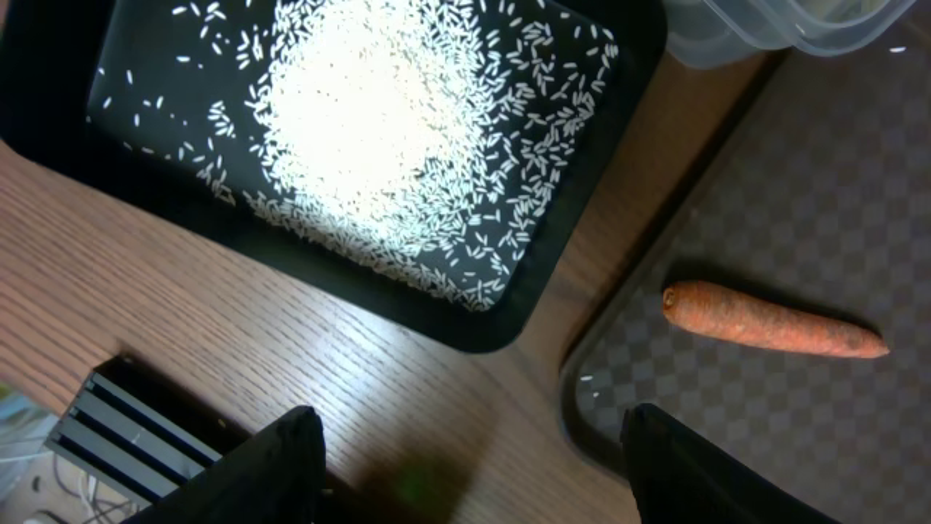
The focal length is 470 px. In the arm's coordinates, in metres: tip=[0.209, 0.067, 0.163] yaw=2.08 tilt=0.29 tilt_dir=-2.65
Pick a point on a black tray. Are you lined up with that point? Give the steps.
Black tray: pixel (56, 29)
Spot straight below the gripper: (466, 271)
Error right in the image ≈ -0.197 m
Error up in the image ≈ 0.120 m
Image right, in the arm's axes = (cos(yaw), sin(yaw)) = (cos(2.08), sin(2.08)) = (-0.487, 0.873)
Image up, in the arm's axes = (-sin(yaw), cos(yaw)) = (-0.873, -0.487)
Move = error right × image right + error up × image up = -0.197 × (-0.487, 0.873) + 0.120 × (-0.873, -0.487) = (-0.009, -0.230) m
New position = tip + move = (0.209, 0.067) + (-0.009, -0.230) = (0.200, -0.163) m
Length of the move = √((-0.009)² + (-0.230)²) = 0.230 m
Lined up (within 0.02 m)? 0.230 ≥ 0.02, so no
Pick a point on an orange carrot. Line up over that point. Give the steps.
Orange carrot: pixel (706, 307)
Spot straight below the gripper: (466, 271)
Error right in the image ≈ 0.122 m
Error up in the image ≈ -0.013 m
Image right, in the arm's axes = (cos(yaw), sin(yaw)) = (cos(2.08), sin(2.08)) = (-0.487, 0.873)
Image up, in the arm's axes = (-sin(yaw), cos(yaw)) = (-0.873, -0.487)
Move = error right × image right + error up × image up = 0.122 × (-0.487, 0.873) + (-0.013) × (-0.873, -0.487) = (-0.048, 0.113) m
New position = tip + move = (0.209, 0.067) + (-0.048, 0.113) = (0.161, 0.180) m
Length of the move = √((-0.048)² + 0.113²) = 0.123 m
Lined up to begin with (within 0.02 m)? 0.123 ≥ 0.02, so no
